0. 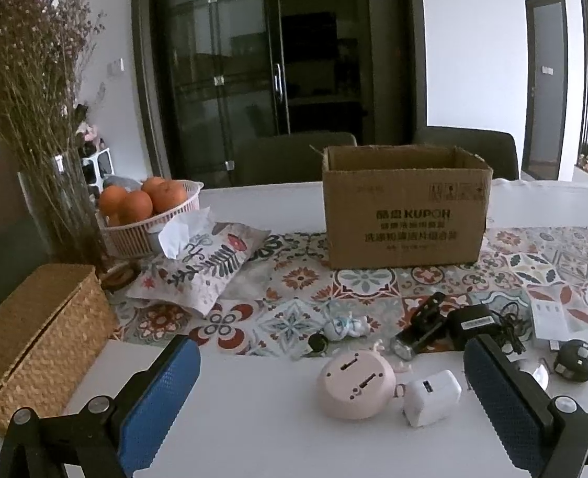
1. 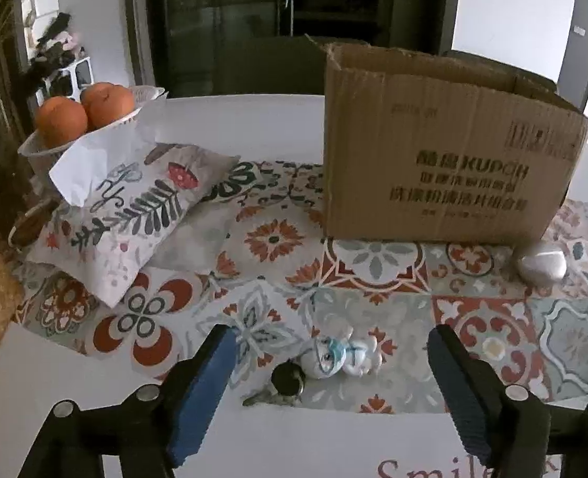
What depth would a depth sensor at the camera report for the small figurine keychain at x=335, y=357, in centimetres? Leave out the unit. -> 18.2
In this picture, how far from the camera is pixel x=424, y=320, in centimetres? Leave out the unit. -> 22.3
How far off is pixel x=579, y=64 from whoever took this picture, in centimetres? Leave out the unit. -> 186.4
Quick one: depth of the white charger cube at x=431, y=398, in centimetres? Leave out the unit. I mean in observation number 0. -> 21.8
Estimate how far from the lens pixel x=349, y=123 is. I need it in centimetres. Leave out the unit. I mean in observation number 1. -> 21.1
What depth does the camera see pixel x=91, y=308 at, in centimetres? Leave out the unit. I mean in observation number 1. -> 24.2
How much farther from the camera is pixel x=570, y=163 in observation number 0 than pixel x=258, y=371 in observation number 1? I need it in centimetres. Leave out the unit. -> 189.4
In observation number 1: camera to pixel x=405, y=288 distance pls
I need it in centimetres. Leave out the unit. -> 24.7
